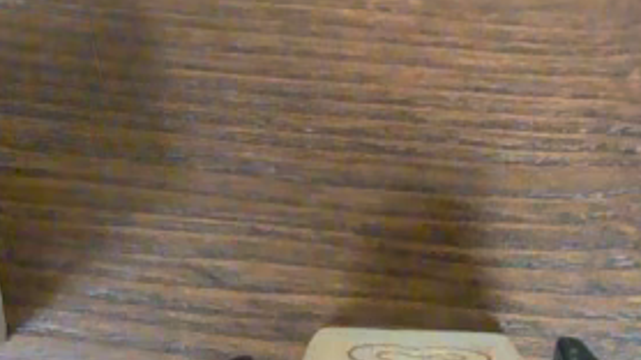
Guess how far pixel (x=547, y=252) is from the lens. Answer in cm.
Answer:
11.5
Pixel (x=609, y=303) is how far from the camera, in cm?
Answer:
11.5
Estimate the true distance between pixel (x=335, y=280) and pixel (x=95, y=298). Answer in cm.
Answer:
3.8
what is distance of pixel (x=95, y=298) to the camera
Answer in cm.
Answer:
12.3
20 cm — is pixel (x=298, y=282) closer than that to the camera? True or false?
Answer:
True
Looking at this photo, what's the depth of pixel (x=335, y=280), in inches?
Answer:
4.7
